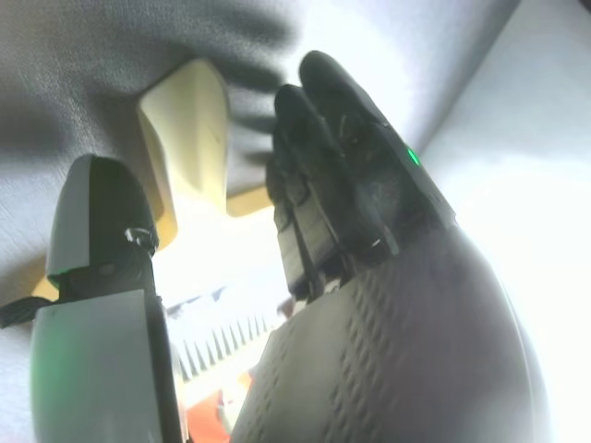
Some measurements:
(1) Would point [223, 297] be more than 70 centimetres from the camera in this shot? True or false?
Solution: false
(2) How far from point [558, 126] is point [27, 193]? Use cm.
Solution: 32.9 centimetres
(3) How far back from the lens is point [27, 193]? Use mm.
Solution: 111 millimetres
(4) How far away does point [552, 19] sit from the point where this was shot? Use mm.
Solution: 231 millimetres
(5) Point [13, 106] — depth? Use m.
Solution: 0.090 metres
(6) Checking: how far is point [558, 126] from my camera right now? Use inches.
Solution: 9.2 inches
